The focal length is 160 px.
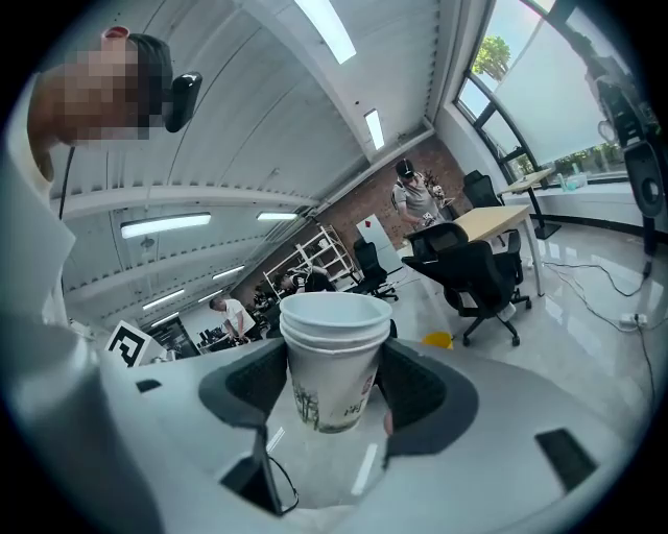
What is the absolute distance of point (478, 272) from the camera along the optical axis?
25.18 inches

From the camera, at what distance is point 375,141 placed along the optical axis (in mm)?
2466

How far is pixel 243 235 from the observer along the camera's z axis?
382.2 centimetres

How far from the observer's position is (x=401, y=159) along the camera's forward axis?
3.624 metres

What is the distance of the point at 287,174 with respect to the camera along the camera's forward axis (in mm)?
2667

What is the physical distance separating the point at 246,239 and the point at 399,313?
4.225 meters

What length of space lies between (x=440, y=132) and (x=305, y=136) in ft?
11.658

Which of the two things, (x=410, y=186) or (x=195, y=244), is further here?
(x=195, y=244)

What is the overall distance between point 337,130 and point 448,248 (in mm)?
2678

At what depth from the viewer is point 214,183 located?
176.7cm

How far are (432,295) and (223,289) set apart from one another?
7516mm

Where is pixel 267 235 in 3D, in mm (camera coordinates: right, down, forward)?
(-2068, -796, 4642)

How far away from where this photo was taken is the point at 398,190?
1.736m

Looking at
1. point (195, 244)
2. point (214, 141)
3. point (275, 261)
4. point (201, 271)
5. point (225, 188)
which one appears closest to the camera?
point (214, 141)

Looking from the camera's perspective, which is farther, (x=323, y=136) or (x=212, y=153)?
(x=323, y=136)

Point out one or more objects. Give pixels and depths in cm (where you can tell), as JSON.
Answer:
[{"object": "cups", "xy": [333, 360]}, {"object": "yellow bin", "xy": [438, 340], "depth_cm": 95.4}]

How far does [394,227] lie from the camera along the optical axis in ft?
13.748

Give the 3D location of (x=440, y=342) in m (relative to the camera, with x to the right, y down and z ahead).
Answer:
(0.778, 0.599, 0.946)
